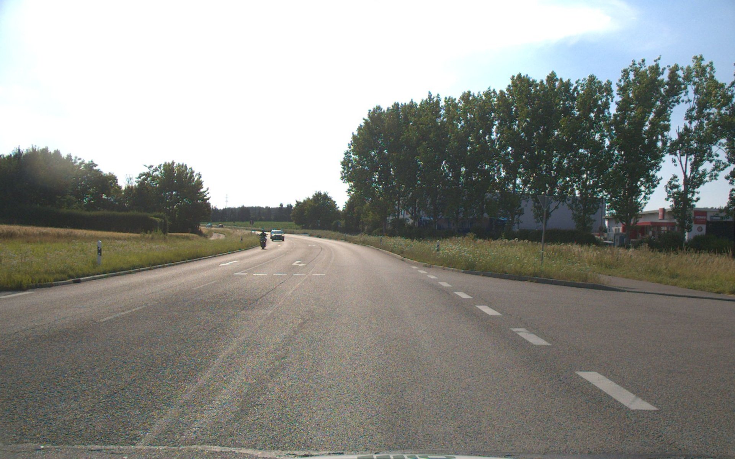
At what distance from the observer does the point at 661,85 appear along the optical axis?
5872cm

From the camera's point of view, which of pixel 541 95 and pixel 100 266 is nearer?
pixel 100 266

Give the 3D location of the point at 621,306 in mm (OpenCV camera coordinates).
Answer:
(5315, 1654, 13253)

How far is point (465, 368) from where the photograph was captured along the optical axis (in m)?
7.09

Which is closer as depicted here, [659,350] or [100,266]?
[659,350]

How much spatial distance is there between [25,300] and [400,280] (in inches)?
420

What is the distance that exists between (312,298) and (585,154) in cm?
5148

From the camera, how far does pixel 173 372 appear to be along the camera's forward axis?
6.76 m

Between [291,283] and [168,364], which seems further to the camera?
[291,283]

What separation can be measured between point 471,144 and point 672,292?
63.9 metres

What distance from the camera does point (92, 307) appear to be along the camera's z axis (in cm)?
1244

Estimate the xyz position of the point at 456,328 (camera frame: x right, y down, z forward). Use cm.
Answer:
(136, 159, 1006)

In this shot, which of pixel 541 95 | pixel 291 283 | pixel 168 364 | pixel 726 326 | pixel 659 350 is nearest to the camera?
pixel 168 364

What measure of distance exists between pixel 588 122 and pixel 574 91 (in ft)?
16.9

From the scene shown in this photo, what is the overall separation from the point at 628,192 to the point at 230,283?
49.9 m

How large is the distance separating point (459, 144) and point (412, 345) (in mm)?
72679

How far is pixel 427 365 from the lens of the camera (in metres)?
7.16

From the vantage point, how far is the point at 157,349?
8.03m

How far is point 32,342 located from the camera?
8512 millimetres

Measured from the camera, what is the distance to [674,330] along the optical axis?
33.0ft

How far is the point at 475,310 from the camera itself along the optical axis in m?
12.4

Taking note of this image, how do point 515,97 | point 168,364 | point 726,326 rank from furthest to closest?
1. point 515,97
2. point 726,326
3. point 168,364

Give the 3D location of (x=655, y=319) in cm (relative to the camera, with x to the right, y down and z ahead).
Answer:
(515, 163, 1127)
